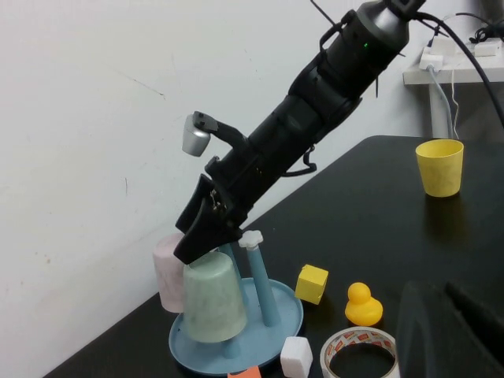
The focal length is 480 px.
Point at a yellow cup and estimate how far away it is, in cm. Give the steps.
Pixel: (439, 157)
Opposite edges: (439, 139), (439, 197)
Apparent span = 197 - 139 = 58 px
Real span ≈ 10.8 cm
Distance from the camera = focal length × real span / apparent span = 480 × 10.8 / 58 = 89.4 cm
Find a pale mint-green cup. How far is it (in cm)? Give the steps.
Pixel: (214, 309)
Opposite edges: (214, 252), (214, 342)
Apparent span = 342 - 252 = 90 px
Real span ≈ 10.1 cm
Distance from the camera = focal length × real span / apparent span = 480 × 10.1 / 90 = 53.9 cm
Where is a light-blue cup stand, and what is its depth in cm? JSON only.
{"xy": [273, 310], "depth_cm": 63.6}
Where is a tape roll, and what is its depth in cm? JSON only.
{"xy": [357, 335], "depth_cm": 56.5}
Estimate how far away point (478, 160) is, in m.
0.98
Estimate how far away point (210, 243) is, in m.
0.53
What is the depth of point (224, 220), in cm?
50.9
